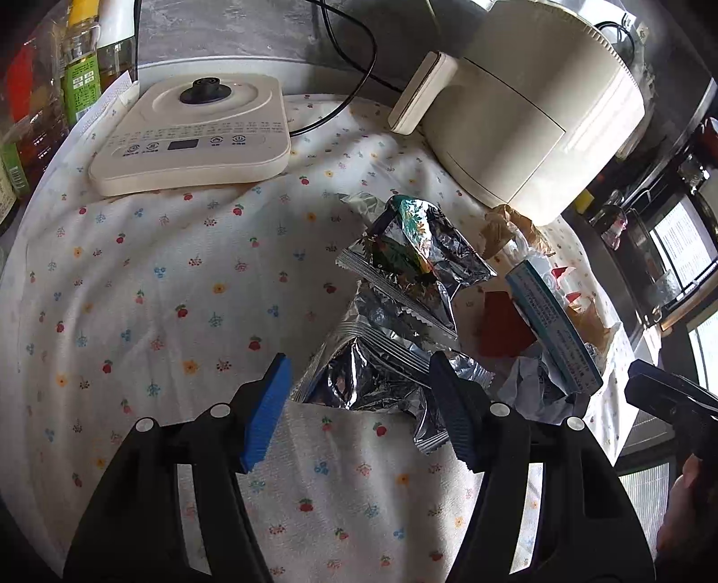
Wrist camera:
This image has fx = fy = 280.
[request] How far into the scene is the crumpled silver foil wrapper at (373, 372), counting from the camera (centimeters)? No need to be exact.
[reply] Approximately 12 centimeters.
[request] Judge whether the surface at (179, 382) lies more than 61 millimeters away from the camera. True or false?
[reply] true
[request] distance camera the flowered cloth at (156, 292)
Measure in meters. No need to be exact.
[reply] 0.13 meters from the camera.
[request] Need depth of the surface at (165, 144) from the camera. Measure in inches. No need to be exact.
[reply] 6 inches or so.
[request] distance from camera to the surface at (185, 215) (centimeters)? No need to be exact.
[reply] It's about 15 centimeters away.
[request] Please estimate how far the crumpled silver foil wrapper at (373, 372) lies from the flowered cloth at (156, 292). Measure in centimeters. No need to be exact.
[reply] 13 centimeters
